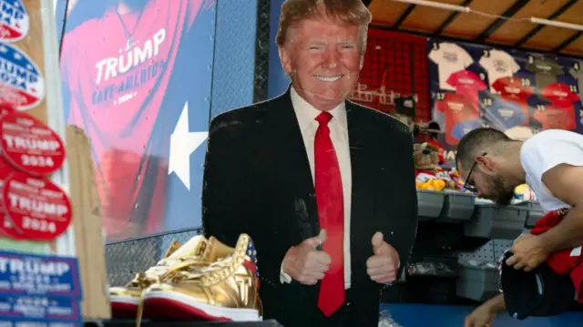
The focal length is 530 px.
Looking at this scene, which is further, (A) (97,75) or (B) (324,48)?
(A) (97,75)

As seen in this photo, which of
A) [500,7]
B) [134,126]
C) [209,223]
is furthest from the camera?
[500,7]

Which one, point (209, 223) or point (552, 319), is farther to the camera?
point (552, 319)

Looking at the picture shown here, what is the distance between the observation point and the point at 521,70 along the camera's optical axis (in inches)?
194

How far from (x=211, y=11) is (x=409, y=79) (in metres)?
2.78

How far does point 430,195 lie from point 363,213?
652 millimetres

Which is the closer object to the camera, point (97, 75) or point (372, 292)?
point (372, 292)

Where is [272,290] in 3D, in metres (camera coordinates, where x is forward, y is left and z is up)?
(1.51, 0.05, -0.36)

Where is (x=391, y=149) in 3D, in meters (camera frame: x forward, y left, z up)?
(1.68, -0.31, 0.04)

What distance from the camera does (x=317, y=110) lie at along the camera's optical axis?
5.45ft

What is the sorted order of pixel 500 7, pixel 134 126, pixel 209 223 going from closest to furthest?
pixel 209 223 < pixel 134 126 < pixel 500 7

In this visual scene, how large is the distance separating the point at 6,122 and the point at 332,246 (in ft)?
3.35

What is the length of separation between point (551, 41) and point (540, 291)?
151 inches

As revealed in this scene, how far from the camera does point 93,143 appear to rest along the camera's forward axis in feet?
7.94

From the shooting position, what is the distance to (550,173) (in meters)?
1.69

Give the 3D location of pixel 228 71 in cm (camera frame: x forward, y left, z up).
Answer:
(191, 23, 33)

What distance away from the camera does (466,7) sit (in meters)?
4.54

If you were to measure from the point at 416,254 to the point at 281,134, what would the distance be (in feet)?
2.80

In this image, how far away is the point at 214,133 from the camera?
1.66 m

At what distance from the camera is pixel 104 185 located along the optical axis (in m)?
2.26

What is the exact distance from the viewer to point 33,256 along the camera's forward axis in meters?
0.62

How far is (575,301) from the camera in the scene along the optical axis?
212 cm

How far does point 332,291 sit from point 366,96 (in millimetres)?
1282
